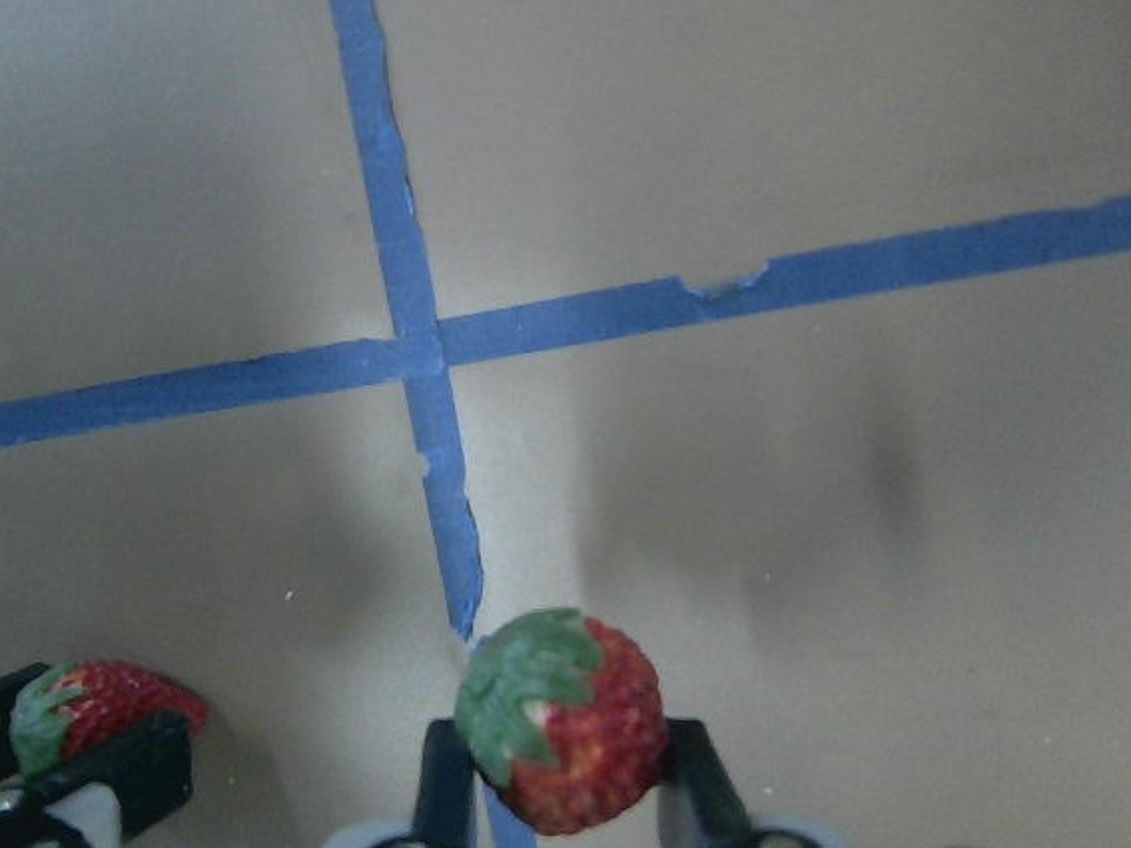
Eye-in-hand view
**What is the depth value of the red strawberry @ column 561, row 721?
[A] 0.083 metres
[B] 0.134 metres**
B

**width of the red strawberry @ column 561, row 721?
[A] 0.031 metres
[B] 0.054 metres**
A

